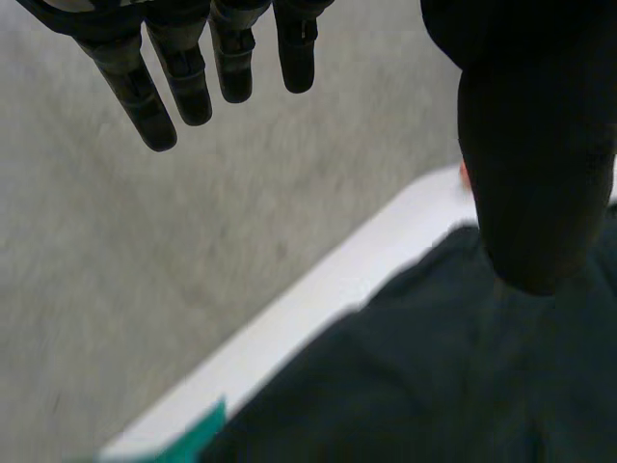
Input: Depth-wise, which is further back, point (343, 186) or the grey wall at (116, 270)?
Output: point (343, 186)
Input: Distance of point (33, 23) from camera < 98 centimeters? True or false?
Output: True.
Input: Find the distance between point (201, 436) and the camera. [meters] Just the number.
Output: 0.425
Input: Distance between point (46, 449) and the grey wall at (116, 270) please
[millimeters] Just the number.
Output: 258
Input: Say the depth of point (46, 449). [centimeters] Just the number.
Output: 52.1
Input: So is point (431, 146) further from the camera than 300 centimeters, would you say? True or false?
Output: False.
